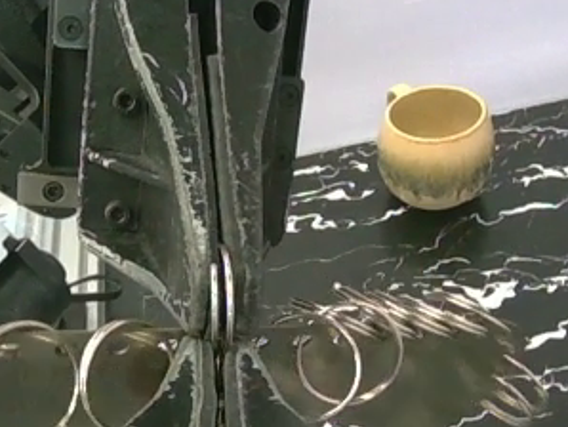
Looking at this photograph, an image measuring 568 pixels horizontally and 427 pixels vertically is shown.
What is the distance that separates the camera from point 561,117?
0.78 m

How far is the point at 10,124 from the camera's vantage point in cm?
30.6

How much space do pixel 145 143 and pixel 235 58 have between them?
3.5 cm

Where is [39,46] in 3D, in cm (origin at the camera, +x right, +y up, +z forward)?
(-9.5, 6.5, 28.6)

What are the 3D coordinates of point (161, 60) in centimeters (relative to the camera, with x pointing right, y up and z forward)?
(-2.7, 3.4, 16.5)

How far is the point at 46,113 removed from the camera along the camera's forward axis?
0.20 m

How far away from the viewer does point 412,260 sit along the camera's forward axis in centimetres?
65.9

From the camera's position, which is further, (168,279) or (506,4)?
(506,4)

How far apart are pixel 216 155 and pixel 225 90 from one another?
18 millimetres

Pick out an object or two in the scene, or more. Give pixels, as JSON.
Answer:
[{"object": "thin keyring", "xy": [222, 302]}]

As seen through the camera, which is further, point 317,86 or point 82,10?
point 317,86

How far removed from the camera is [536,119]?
0.79m

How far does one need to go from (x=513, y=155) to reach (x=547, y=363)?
25.1cm

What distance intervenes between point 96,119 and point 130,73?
1.5cm

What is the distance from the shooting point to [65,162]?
20.9cm

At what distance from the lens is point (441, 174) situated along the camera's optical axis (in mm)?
648

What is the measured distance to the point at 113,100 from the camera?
187mm

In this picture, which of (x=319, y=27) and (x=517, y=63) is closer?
(x=319, y=27)
